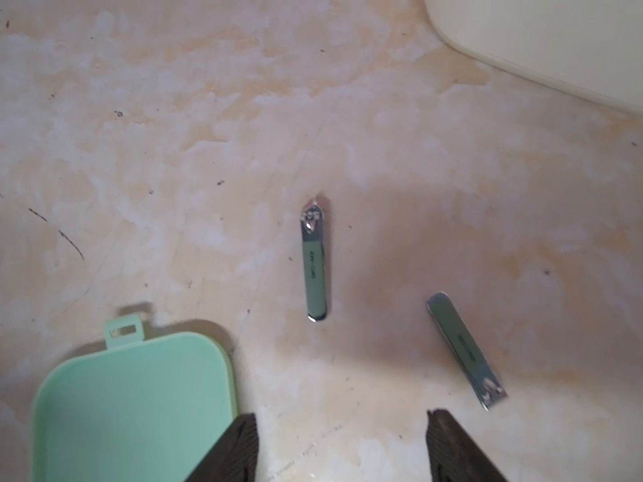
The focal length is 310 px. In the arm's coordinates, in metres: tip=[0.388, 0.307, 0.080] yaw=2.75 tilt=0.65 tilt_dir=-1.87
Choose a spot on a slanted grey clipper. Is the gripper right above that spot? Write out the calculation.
Slanted grey clipper: pixel (465, 349)
Spot straight below the gripper: (345, 395)
Error right in the picture ≈ 0.062 m
Error up in the picture ≈ 0.022 m
Picture right, in the arm's axes = (cos(yaw), sin(yaw)) = (cos(2.75), sin(2.75)) = (-0.924, 0.382)
Picture up, in the arm's axes = (-sin(yaw), cos(yaw)) = (-0.382, -0.924)
Move = error right * picture right + error up * picture up = 0.062 * (-0.924, 0.382) + 0.022 * (-0.382, -0.924) = (-0.066, 0.003) m
Goal = tip + move = (0.388, 0.307) + (-0.066, 0.003) = (0.322, 0.310) m
Distance to move = sqrt((-0.066)^2 + 0.003^2) = 0.066 m
Lined up (within 0.02 m)? 0.066 >= 0.02, so no
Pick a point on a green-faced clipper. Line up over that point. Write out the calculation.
Green-faced clipper: pixel (315, 263)
Spot straight below the gripper: (345, 395)
Error right in the picture ≈ -0.017 m
Error up in the picture ≈ 0.065 m
Picture right, in the arm's axes = (cos(yaw), sin(yaw)) = (cos(2.75), sin(2.75)) = (-0.924, 0.382)
Picture up, in the arm's axes = (-sin(yaw), cos(yaw)) = (-0.382, -0.924)
Move = error right * picture right + error up * picture up = -0.017 * (-0.924, 0.382) + 0.065 * (-0.382, -0.924) = (-0.009, -0.067) m
Goal = tip + move = (0.388, 0.307) + (-0.009, -0.067) = (0.379, 0.240) m
Distance to move = sqrt((-0.009)^2 + (-0.067)^2) = 0.068 m
Lined up to begin with (within 0.02 m)? 0.068 >= 0.02, so no
